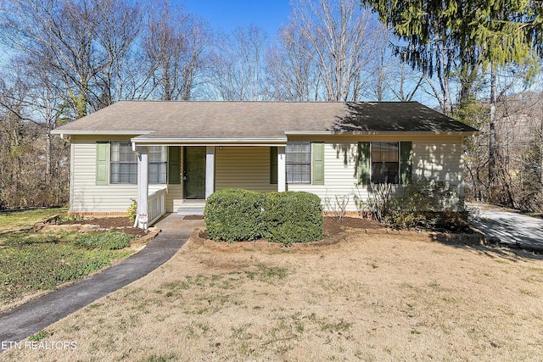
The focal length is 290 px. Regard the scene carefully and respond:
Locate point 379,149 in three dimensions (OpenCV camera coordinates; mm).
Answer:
(3420, -992, 9047)

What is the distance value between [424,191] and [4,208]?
15.4m

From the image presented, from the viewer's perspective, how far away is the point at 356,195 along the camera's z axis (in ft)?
29.7

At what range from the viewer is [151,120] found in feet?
30.9

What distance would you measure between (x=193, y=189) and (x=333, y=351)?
7.78 metres

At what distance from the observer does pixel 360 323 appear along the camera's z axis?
3.12m

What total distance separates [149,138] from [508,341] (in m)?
7.36

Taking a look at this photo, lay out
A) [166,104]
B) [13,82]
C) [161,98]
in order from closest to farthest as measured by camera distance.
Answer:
1. [166,104]
2. [13,82]
3. [161,98]

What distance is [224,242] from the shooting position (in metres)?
5.92

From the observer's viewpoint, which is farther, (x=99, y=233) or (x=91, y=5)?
(x=91, y=5)

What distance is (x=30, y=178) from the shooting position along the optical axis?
1204 centimetres

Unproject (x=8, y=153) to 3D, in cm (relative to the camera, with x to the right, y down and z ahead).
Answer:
(-1084, -112, 1177)

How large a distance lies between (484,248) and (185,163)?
8421 mm

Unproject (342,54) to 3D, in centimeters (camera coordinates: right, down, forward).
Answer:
(490, -875, 1981)

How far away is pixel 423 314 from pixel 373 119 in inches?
296

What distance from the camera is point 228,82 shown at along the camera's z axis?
23484 mm

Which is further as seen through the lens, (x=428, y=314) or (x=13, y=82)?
(x=13, y=82)

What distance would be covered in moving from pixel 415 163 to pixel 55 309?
9.29 m

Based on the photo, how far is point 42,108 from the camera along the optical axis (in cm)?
1630

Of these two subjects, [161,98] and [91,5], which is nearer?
[91,5]

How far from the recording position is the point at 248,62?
23.6 metres

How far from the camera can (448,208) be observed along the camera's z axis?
8945 mm

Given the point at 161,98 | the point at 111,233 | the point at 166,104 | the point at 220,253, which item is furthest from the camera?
the point at 161,98
